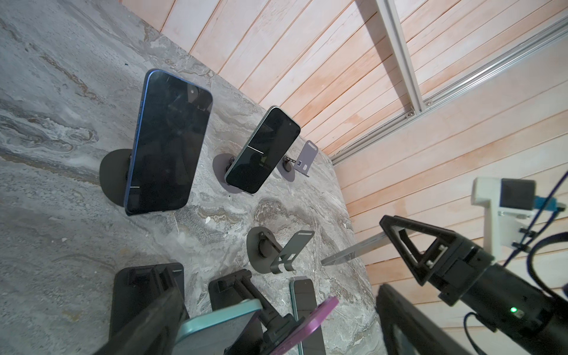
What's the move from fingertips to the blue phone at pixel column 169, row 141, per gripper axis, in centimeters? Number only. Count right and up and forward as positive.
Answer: [-11.7, 2.8, 14.5]
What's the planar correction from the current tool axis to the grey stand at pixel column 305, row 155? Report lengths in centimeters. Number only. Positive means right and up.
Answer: [6.8, -8.7]
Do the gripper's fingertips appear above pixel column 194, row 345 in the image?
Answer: yes
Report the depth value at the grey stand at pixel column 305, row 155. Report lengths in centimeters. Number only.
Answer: 51.1
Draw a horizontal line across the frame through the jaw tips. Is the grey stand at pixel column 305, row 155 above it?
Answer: yes
